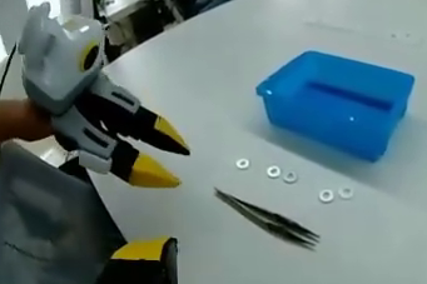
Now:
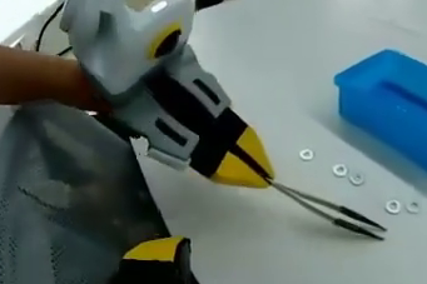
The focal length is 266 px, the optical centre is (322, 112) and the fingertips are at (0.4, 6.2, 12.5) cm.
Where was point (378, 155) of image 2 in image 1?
[308, 152]
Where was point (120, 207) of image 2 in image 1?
[97, 252]
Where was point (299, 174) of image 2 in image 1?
[237, 182]
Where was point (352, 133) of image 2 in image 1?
[282, 136]
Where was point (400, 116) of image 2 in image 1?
[325, 112]
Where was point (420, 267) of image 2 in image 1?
[362, 249]
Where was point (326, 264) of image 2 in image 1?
[272, 261]
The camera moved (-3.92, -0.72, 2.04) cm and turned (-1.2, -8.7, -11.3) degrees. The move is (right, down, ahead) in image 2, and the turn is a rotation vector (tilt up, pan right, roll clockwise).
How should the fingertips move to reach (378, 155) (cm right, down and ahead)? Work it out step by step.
Match in image 1: (308, 152)
Lens distortion: small
Corrected for the turn = (308, 152) rotated by (1.2, 8.7, 11.3) degrees = (341, 147)
Shift in x = 341 − 378 = -37 px
Pixels from centre = 341 − 322 = 19 px
Depth = (focal length × move right − pixels from centre × move ahead) / shift = (266 × (-3.92) − 19 × 2.04) / (-37) = (-1042.72 − 38.76) / (-37) = -1081.48 / (-37) = 29.2 cm
Right of the camera ≈ 6.3 cm
Down from the camera ≈ 4.9 cm
Offset = (right, down, depth) − fingertips = (6.3, 4.9, 29.2) − (0.4, 6.2, 12.5) = (5.9, -1.3, 16.7) cm
Is that point where the fingertips would close? no
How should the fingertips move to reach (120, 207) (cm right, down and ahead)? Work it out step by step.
Match in image 1: (97, 252)
Lens distortion: too large to triangulate
Depth by eye ≈ 19.9 cm
Right of the camera ≈ -20.5 cm
Down from the camera ≈ 9.6 cm
Offset = (right, down, depth) − fingertips = (-20.5, 9.6, 19.9) − (0.4, 6.2, 12.5) = (-20.9, 3.4, 7.4) cm
Is that point where the fingertips would close? no
